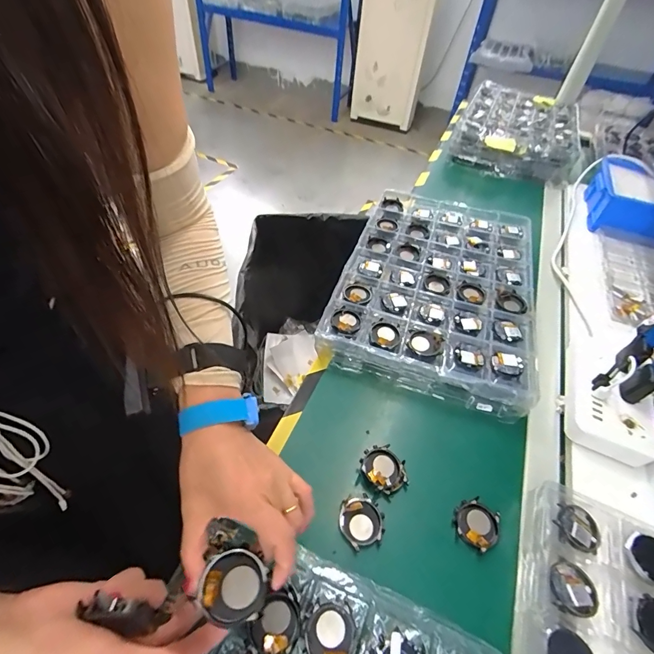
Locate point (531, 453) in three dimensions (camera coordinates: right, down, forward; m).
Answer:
(0.281, 0.174, 0.513)

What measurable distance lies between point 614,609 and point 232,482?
374 mm

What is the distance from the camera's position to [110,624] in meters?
0.229

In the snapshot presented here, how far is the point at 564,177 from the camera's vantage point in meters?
0.929

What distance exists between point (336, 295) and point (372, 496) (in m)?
0.291

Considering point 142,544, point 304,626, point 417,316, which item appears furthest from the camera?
point 417,316

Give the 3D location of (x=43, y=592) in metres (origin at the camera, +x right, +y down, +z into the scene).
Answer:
(-0.180, 0.168, 0.237)

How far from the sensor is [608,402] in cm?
47.8

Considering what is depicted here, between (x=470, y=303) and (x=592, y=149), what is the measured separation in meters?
0.915

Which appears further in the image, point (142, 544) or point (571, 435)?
point (571, 435)

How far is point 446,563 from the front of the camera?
39.0 centimetres

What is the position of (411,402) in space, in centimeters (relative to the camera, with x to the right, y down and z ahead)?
(11.5, 10.4, 51.1)

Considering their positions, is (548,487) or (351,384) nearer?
(548,487)

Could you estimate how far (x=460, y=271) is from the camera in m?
0.647

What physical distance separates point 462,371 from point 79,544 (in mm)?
468

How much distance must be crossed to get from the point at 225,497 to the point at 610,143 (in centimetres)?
136.2

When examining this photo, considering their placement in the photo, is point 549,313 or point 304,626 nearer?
point 304,626

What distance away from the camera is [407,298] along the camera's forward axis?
0.601 meters

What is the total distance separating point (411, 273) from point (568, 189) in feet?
1.906

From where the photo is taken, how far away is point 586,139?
1.175 meters

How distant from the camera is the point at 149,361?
0.313 meters

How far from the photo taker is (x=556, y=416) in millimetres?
511

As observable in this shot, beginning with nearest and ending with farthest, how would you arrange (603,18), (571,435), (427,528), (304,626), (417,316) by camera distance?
(304,626), (427,528), (571,435), (417,316), (603,18)
